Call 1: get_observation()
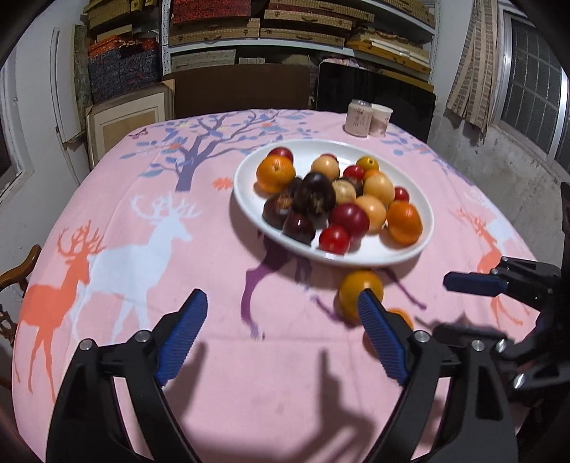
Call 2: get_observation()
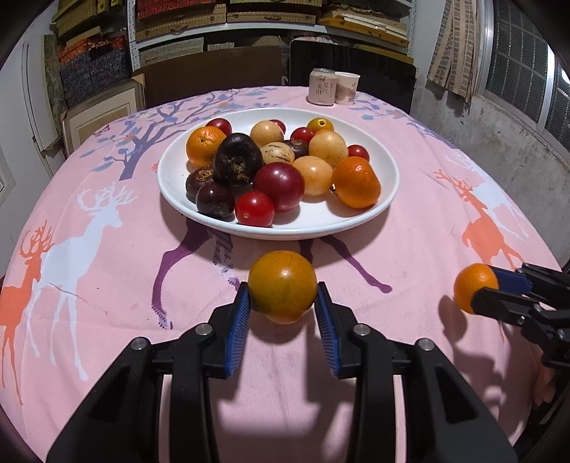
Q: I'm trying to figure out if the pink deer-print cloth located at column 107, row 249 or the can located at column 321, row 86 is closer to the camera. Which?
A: the pink deer-print cloth
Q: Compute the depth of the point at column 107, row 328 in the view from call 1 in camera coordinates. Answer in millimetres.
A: about 134 millimeters
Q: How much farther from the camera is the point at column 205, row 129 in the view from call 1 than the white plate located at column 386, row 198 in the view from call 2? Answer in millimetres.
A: 302 millimeters
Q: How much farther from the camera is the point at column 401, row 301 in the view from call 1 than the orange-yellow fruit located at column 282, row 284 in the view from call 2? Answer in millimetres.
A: 82 millimeters
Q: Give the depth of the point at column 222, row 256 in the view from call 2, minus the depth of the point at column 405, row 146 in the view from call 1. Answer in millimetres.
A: -316 millimeters
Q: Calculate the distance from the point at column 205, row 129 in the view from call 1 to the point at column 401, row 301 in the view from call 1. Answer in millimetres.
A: about 524 millimeters
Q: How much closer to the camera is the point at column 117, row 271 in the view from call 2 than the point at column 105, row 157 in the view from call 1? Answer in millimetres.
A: 212 millimeters
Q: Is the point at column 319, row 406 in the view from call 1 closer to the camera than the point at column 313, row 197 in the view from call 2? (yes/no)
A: yes
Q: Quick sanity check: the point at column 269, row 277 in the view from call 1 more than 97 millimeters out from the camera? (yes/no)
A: yes
